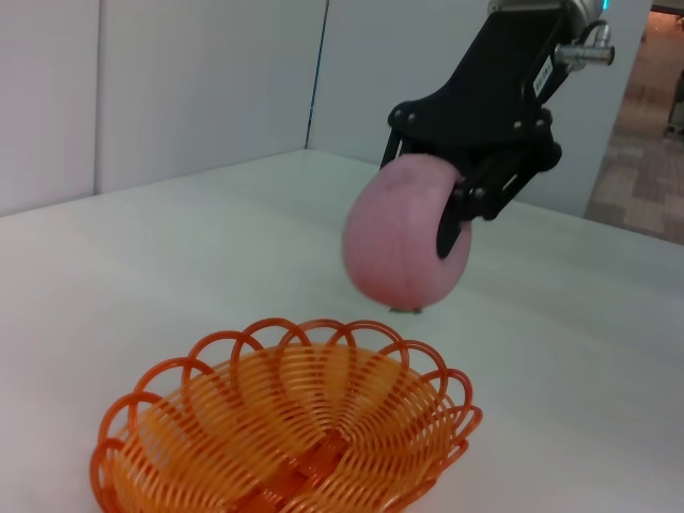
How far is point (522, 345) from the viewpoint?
0.435 metres

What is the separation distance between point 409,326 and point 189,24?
365mm

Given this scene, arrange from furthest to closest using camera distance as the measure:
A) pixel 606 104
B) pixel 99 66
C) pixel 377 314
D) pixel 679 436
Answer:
pixel 606 104 > pixel 99 66 > pixel 377 314 > pixel 679 436

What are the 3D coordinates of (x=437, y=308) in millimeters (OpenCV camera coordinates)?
(74, 35, 469)

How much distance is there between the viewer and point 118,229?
0.508m

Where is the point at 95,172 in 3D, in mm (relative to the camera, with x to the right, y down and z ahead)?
(-204, -74, 559)

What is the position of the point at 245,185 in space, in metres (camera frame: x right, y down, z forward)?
(-0.093, -0.077, 0.679)

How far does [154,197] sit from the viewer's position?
0.593m

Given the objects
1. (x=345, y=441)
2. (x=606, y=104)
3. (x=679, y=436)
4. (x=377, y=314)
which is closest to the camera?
(x=345, y=441)

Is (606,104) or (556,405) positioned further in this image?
(606,104)

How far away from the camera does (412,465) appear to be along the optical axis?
0.879 ft

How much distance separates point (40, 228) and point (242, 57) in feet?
1.008

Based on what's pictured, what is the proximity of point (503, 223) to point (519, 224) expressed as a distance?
20mm

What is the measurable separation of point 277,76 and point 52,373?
52.4cm

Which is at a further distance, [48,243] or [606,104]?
[606,104]

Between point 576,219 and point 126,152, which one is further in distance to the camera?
point 576,219

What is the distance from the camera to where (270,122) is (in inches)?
30.85

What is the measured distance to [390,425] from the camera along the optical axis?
11.76 inches

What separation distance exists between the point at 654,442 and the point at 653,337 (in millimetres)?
153

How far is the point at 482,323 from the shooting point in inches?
18.03

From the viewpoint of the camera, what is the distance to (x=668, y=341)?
1.579 feet

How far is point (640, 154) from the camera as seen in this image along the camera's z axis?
8.978ft

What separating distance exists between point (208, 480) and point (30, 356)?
135mm
